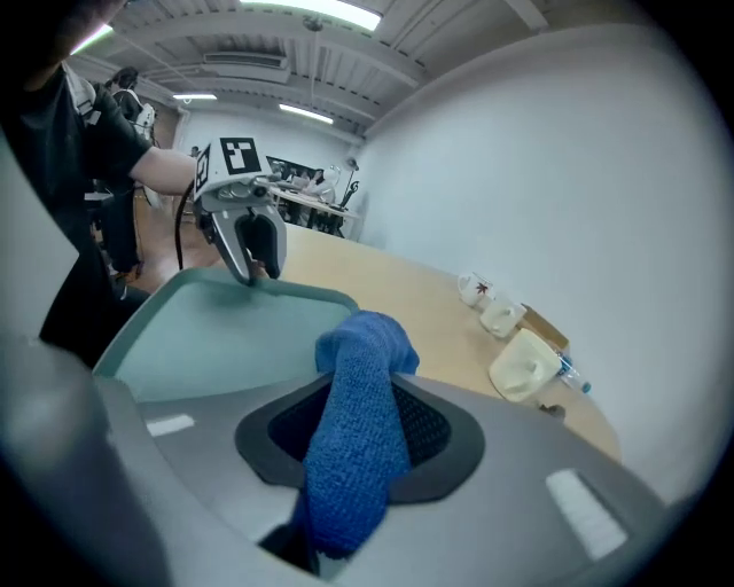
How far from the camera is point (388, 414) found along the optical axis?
2.60 inches

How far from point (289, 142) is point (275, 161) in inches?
23.19

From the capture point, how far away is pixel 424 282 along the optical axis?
1.670 feet

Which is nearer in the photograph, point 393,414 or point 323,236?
point 393,414

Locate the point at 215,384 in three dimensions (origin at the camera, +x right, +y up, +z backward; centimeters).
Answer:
(-11.3, -7.3, -9.7)

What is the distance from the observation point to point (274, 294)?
0.712ft

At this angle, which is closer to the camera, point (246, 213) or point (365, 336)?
point (365, 336)

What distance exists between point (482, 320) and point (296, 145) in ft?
16.97

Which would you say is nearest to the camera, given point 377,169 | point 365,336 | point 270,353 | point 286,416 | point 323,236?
point 286,416

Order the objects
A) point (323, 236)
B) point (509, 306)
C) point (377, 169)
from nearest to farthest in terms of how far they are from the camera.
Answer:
point (509, 306)
point (323, 236)
point (377, 169)

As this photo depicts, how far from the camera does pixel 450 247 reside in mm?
1119

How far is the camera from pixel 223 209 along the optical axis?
0.17 meters

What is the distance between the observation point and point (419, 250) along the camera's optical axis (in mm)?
1398

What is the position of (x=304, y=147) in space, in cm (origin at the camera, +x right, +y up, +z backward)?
(-150.5, 356.2, -352.0)

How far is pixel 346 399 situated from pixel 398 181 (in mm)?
2290

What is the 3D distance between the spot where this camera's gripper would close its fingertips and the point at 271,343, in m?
0.10

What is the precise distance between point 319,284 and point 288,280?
5.1 centimetres

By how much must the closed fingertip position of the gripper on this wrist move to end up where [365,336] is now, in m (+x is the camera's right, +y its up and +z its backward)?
(0.008, 0.021, -0.005)

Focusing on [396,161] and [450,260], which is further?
[396,161]

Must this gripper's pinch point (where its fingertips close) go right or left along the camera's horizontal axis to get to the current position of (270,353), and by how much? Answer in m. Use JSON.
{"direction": "left", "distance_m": 0.080}

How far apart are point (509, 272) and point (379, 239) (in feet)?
5.03

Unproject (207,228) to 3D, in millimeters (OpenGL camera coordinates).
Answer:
(-217, 83, -183)

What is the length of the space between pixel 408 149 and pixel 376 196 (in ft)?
2.53

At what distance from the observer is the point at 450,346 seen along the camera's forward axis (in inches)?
10.35

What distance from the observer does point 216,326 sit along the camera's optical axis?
0.14 meters

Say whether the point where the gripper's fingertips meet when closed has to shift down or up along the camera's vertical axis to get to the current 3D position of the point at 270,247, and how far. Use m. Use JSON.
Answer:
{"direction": "up", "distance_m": 0.112}

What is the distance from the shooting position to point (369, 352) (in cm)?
10.2
